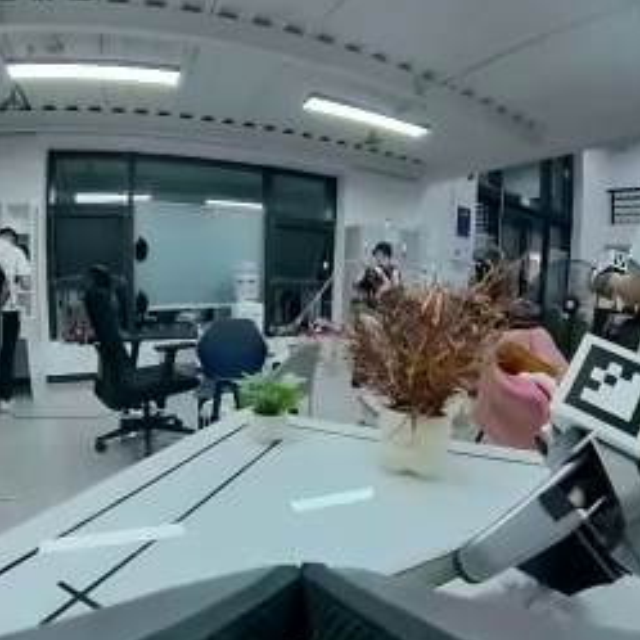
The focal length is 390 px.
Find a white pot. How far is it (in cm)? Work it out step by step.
Location: (412, 445)
Edges: (378, 439), (447, 448)
Size in the image = sqrt((447 - 378)^2 + (448 - 439)^2) = 70 px
Actual size ≈ 8.5 cm
Depth = focal length * actual size / size in the image = 390 * 8.5 / 70 = 47.4 cm
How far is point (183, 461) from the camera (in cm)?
48.1
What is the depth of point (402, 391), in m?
0.43
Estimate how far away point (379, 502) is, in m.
0.41
